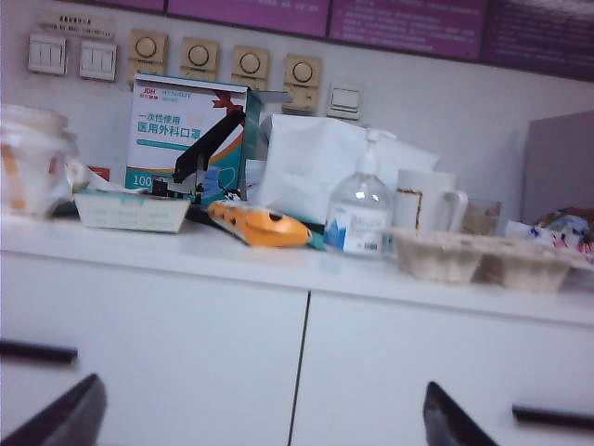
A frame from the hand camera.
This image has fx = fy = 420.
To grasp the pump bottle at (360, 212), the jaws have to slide right.
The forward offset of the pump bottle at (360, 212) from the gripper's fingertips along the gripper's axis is 38.3 cm.
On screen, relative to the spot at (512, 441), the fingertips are higher.
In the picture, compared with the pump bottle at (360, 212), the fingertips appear lower.
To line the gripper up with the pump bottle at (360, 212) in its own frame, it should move 7.2 cm to the right and 17.7 cm down.
